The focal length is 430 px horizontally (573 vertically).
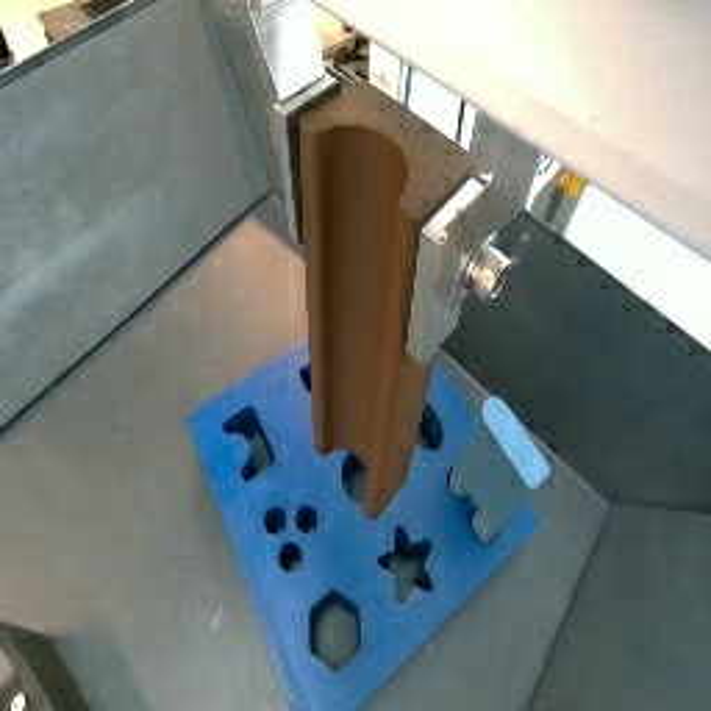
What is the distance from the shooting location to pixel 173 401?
0.457 m

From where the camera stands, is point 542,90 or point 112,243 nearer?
point 542,90

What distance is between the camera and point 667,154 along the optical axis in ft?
0.216

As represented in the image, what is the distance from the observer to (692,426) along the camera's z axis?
1.129 ft

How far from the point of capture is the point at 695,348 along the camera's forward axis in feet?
1.061

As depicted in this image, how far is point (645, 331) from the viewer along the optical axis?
0.346 metres

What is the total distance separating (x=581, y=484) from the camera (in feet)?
1.430

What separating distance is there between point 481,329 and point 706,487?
21.2 centimetres

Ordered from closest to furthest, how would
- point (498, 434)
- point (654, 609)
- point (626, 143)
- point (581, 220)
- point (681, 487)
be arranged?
1. point (626, 143)
2. point (498, 434)
3. point (654, 609)
4. point (681, 487)
5. point (581, 220)

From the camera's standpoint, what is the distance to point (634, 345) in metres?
0.356

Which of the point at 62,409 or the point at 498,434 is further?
the point at 62,409

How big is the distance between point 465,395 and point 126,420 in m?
0.359

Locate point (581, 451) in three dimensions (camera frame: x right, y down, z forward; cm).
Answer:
(23.3, 7.2, 42.8)

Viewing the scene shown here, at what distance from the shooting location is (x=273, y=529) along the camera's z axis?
384 millimetres

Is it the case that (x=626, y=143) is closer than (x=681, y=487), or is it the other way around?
(x=626, y=143)

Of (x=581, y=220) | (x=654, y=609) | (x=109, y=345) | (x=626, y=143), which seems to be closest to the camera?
(x=626, y=143)

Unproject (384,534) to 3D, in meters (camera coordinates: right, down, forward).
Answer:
(0.031, 0.112, 0.360)

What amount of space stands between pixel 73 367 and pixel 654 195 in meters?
0.531

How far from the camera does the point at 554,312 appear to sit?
39.7 centimetres

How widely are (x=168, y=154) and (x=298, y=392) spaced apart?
28.5 centimetres

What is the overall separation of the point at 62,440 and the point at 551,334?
0.488 meters

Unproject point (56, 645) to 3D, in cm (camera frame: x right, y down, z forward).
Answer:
(-24.5, 18.4, 36.3)
